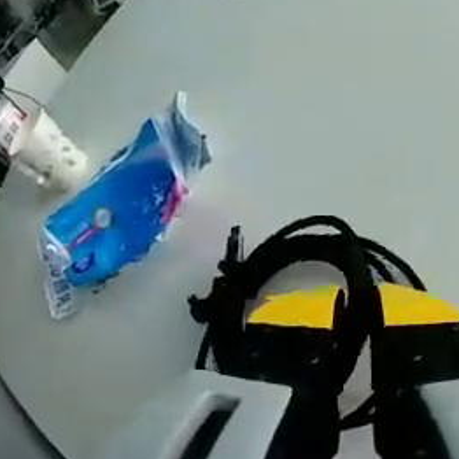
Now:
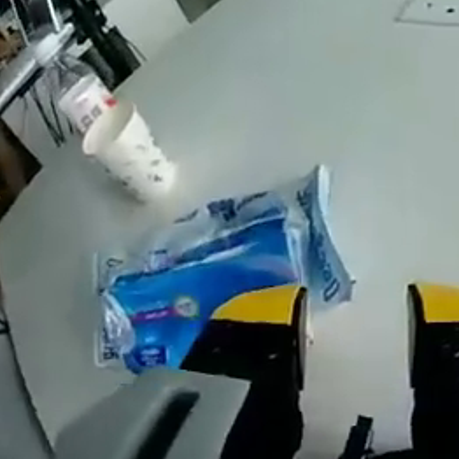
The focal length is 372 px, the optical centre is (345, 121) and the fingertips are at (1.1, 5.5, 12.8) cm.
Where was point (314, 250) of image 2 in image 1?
[181, 140]
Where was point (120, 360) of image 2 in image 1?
[71, 299]
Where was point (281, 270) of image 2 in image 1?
[157, 152]
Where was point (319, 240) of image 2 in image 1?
[182, 130]
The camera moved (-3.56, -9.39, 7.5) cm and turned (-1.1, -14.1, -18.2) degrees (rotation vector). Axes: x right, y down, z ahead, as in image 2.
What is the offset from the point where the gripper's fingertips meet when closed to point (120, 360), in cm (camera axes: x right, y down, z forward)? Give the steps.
Same point in image 1: (71, 299)
Lens distortion: too large to triangulate
Estimated depth ~ 18.0 cm
Right of the camera ~ -15.5 cm
Down from the camera ~ 16.4 cm
Offset = (right, down, depth) - fingertips = (-15.5, 16.4, 18.0) - (1.1, 5.5, 12.8) = (-16.6, 10.9, 5.2) cm
If I closed now, would that point be between the fingertips? no
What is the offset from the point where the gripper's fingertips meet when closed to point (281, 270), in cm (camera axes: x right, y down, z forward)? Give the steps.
Same point in image 1: (157, 152)
Lens distortion: too large to triangulate
Estimated depth ~ 18.3 cm
Right of the camera ~ -3.4 cm
Down from the camera ~ 7.9 cm
Offset = (right, down, depth) - fingertips = (-3.4, 7.9, 18.3) - (1.1, 5.5, 12.8) = (-4.5, 2.4, 5.5) cm
If I closed now, would that point be between the fingertips? no
